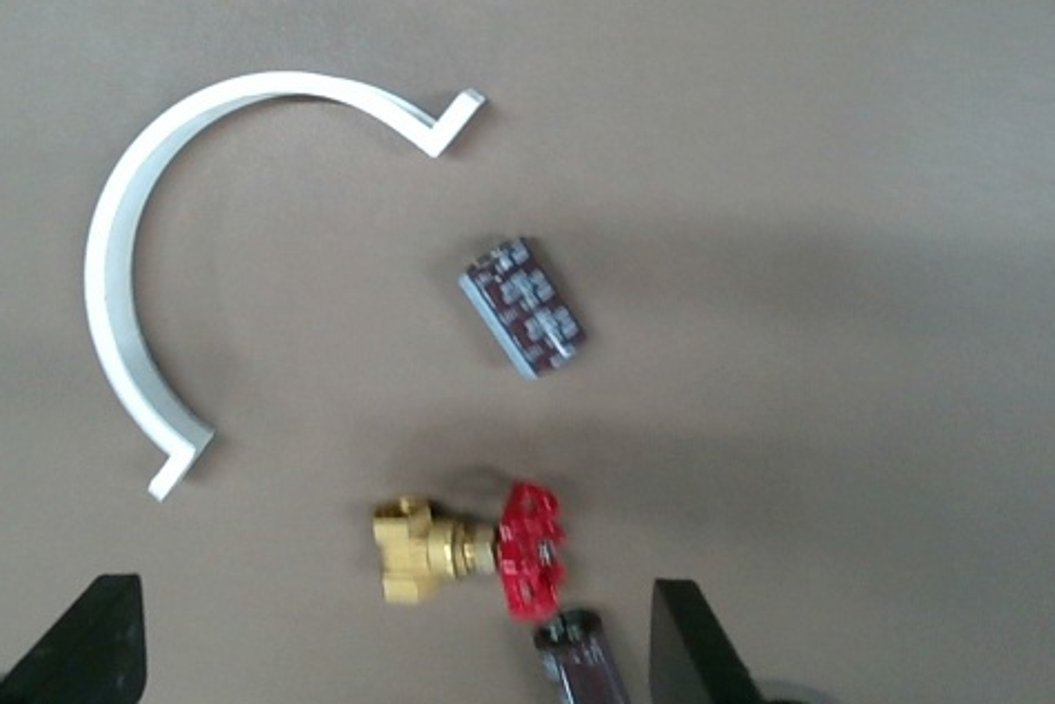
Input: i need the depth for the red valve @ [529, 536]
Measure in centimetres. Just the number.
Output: 31.5
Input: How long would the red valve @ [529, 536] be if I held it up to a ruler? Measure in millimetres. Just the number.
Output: 49
